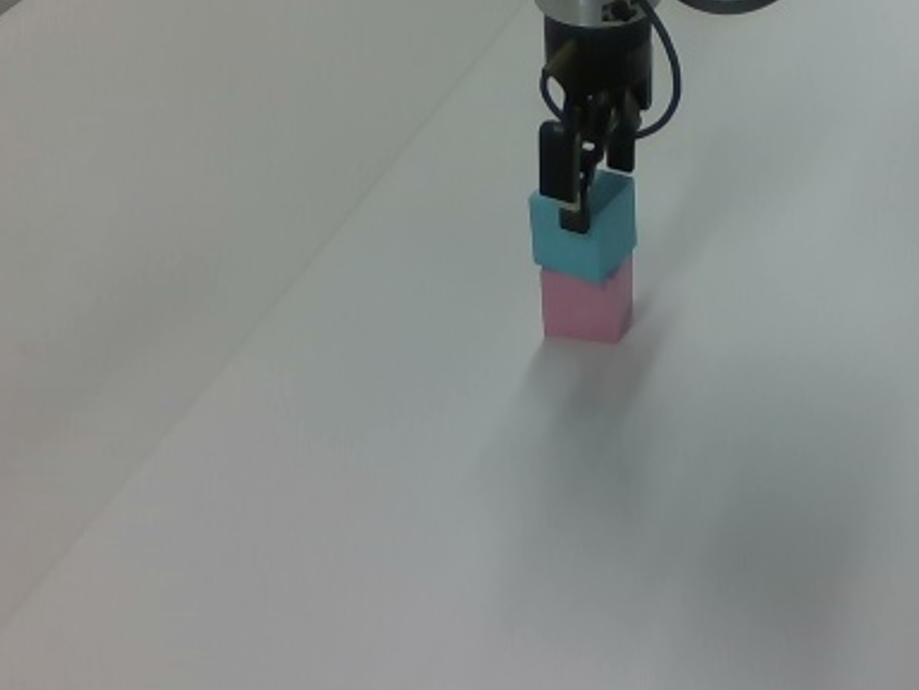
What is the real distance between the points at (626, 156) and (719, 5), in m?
0.28
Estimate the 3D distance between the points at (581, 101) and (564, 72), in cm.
2.3
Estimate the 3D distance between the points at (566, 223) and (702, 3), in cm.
25.0
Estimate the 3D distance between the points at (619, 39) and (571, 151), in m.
0.08
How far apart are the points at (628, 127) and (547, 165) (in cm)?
11.5
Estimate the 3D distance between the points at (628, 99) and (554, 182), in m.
0.08
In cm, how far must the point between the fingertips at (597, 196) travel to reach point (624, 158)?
4.0
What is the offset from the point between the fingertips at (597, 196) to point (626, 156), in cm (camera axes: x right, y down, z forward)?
2.3, -3.2, 1.4
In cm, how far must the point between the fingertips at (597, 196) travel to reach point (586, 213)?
4.9
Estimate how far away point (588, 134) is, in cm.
102.8
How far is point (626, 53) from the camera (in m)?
0.98
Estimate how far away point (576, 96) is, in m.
1.00
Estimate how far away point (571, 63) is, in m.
0.99
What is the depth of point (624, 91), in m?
1.04
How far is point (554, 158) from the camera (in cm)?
100.7
